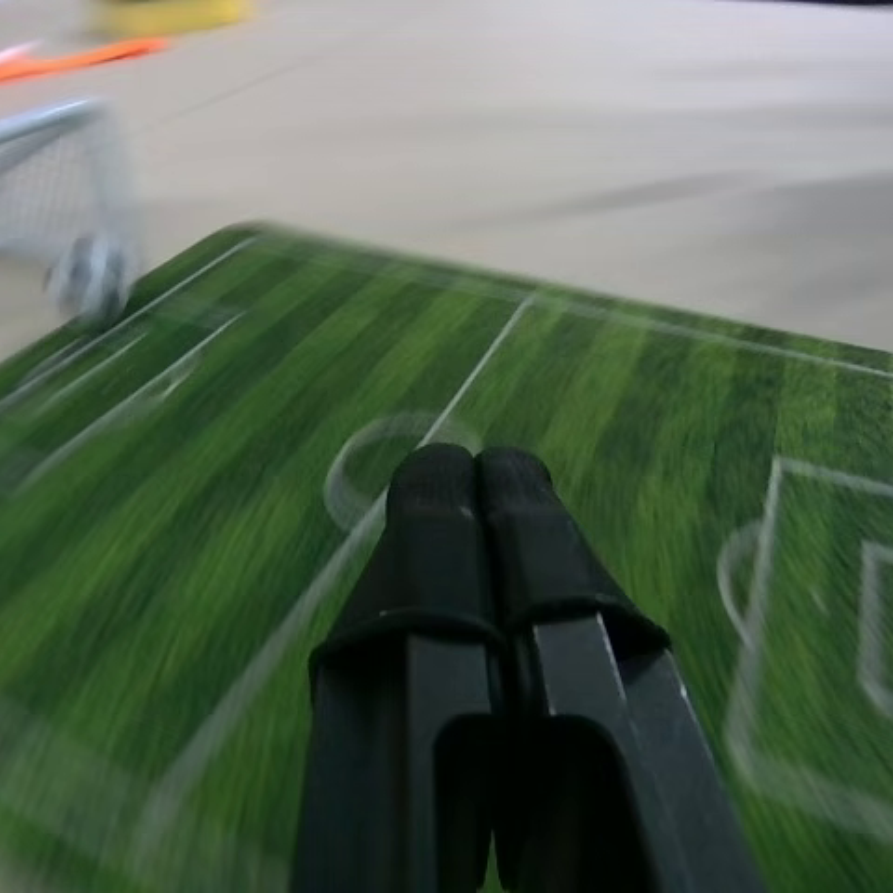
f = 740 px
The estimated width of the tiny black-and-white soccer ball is 2cm.
